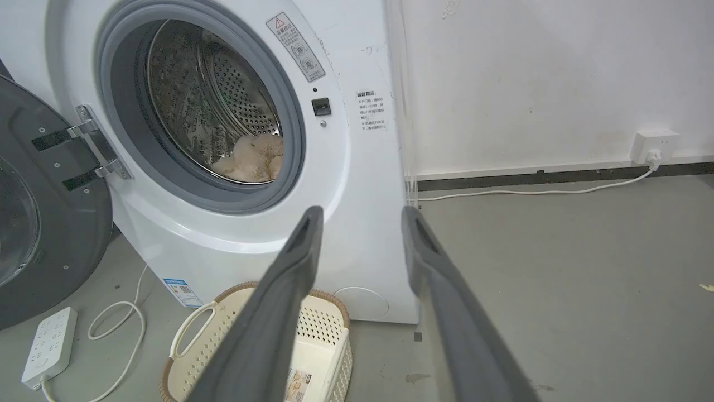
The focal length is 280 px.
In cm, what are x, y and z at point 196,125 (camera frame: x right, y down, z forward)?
(-34.0, -15.6, 58.4)

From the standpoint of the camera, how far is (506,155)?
33.97 inches

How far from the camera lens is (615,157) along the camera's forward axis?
0.798 m

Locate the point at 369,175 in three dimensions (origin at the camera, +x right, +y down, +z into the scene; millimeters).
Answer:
(21, -31, 377)

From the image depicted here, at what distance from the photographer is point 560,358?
0.481 metres

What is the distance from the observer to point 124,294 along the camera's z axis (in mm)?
851

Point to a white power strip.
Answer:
(47, 346)

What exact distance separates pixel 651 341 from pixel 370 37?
708 millimetres

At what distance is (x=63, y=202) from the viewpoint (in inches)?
17.21

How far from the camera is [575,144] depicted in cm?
80.1

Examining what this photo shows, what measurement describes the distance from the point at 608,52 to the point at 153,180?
3.580 feet

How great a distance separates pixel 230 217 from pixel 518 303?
0.627m

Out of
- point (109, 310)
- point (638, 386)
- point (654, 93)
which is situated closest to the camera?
point (638, 386)

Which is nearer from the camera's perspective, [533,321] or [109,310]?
[533,321]

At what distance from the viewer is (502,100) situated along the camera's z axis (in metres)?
0.777

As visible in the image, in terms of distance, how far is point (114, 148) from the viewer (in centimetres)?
47.2

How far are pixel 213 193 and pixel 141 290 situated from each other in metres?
0.603

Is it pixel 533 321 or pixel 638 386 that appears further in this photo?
pixel 533 321
